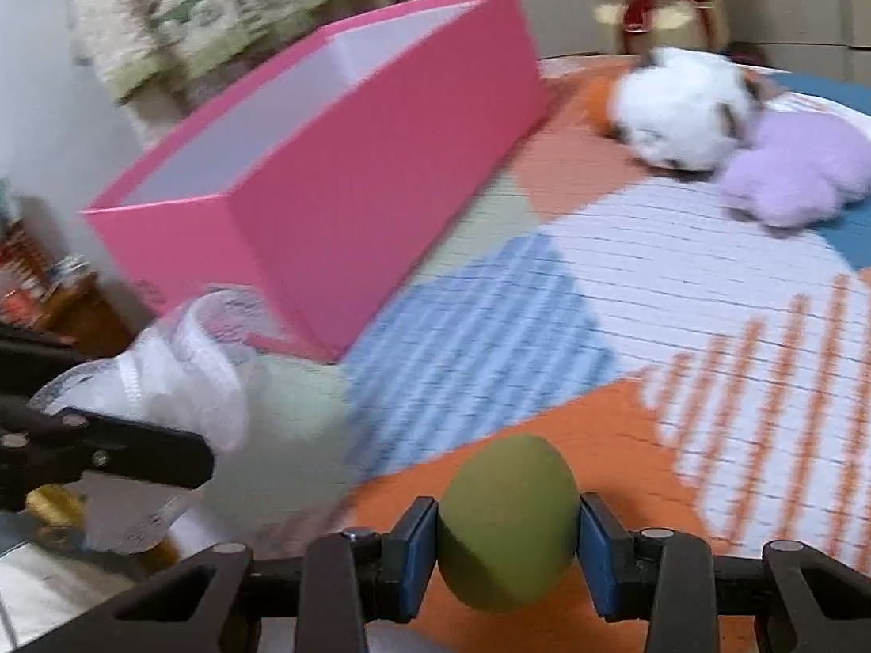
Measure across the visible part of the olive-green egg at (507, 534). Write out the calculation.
True size ≈ 3.9 cm
Endpoints: (507, 437), (507, 609)
Size in the image = 609 - 437 = 172 px
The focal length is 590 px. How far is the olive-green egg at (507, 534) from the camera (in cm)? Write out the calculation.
Depth = focal length * true size / size in the image = 590 * 3.9 / 172 = 13.4 cm
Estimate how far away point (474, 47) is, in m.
0.334
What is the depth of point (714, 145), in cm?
27.7
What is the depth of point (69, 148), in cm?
117.2
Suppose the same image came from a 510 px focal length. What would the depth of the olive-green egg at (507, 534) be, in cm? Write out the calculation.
Depth = focal length * true size / size in the image = 510 * 3.9 / 172 = 11.6 cm
